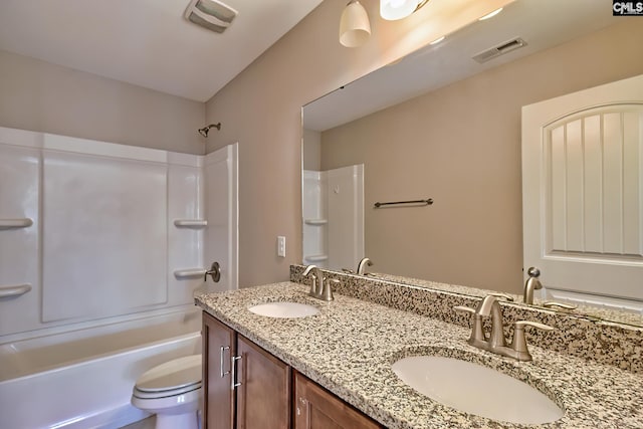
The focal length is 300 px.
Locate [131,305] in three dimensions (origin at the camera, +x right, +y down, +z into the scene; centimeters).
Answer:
(-155, 74, 241)

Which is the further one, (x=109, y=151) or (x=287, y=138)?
(x=109, y=151)

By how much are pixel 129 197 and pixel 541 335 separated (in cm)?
275

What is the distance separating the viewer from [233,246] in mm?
2305

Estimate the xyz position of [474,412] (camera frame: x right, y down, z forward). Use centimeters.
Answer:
(37, 48, 72)

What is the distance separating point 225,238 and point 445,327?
1.86 meters

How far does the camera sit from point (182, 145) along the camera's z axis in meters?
2.78

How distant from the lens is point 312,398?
0.73 m

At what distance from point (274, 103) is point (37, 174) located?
5.72 feet

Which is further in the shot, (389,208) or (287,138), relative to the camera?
(287,138)

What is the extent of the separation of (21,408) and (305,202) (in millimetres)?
1859

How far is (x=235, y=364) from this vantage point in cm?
107

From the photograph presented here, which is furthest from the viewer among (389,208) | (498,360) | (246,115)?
(246,115)

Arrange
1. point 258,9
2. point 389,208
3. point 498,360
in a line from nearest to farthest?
1. point 498,360
2. point 389,208
3. point 258,9

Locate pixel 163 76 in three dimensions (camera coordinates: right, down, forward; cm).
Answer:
(-126, -110, 236)

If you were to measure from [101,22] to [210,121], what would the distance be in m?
1.12

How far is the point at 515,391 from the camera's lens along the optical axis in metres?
0.68

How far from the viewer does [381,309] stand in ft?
3.82

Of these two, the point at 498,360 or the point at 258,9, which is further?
the point at 258,9

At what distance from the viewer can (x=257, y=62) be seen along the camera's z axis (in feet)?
6.88

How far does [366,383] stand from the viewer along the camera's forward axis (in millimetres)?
628

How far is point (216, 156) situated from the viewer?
255 cm

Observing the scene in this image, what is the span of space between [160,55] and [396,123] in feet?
5.91
